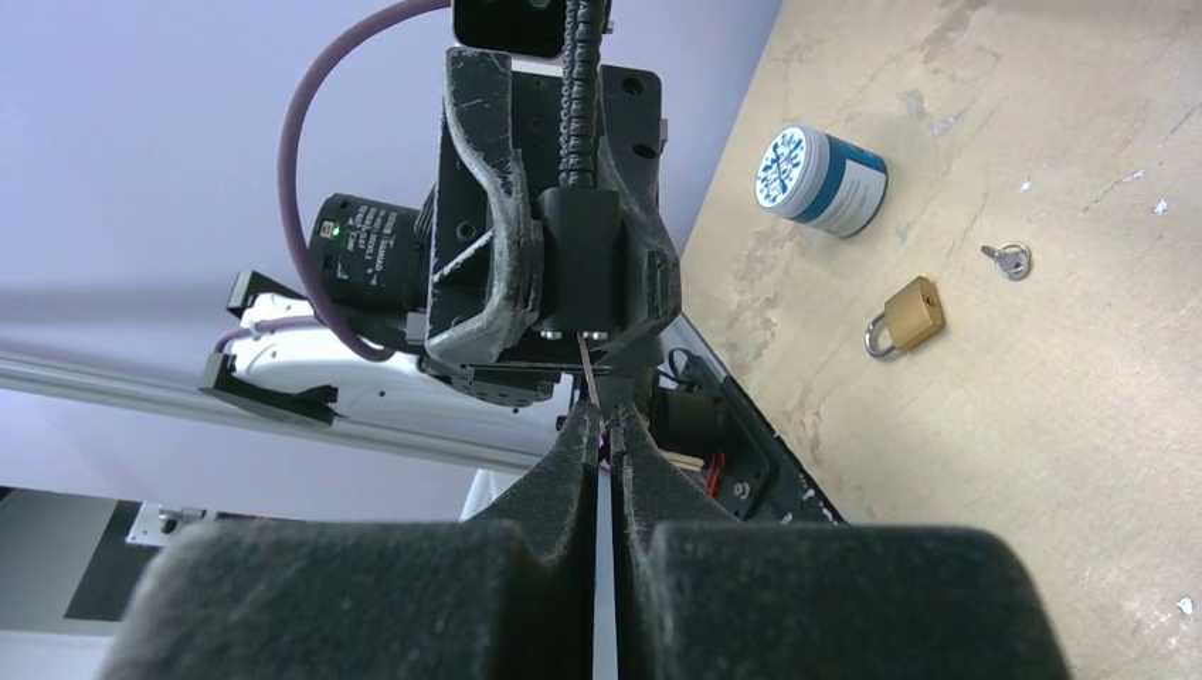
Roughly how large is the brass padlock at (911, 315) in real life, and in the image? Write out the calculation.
True size ≈ 5.9 cm
Opposite edges: (866, 351), (937, 296)
Size in the image = √((937 - 866)² + (351 - 296)²) = 90 px
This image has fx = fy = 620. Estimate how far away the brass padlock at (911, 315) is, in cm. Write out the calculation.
Distance from the camera = focal length × true size / size in the image = 620 × 5.9 / 90 = 40.6 cm
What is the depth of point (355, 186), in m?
0.676
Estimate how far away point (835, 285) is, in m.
0.466
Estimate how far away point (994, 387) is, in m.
0.322
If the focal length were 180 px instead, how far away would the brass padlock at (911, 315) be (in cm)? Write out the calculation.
Distance from the camera = focal length × true size / size in the image = 180 × 5.9 / 90 = 11.8 cm
